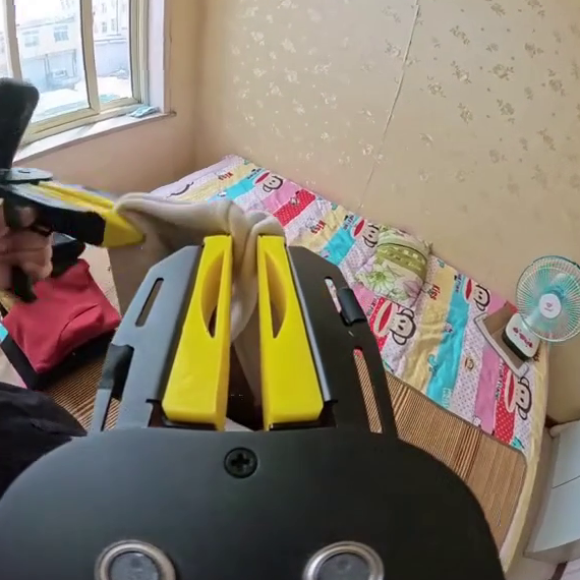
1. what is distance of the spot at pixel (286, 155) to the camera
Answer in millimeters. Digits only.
1754
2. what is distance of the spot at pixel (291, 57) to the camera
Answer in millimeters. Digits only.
1318
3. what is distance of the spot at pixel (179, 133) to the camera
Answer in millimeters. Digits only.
1886
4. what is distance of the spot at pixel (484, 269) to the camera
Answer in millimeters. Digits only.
1462
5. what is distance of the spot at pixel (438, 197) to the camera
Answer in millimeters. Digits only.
1399
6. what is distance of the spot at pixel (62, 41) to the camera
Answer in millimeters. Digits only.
897
